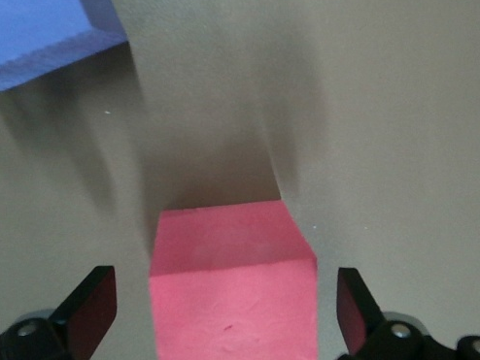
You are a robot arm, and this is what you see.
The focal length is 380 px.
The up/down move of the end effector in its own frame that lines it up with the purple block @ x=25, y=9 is 106 millimetres up.
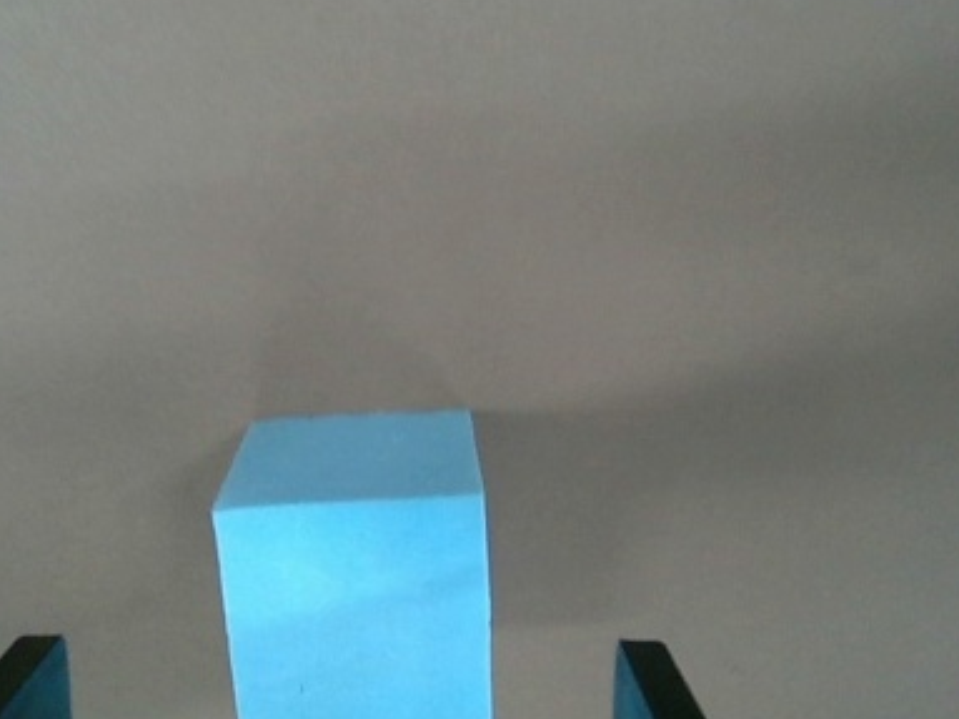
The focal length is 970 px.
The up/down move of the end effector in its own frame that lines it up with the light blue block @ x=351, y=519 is 18 millimetres up.
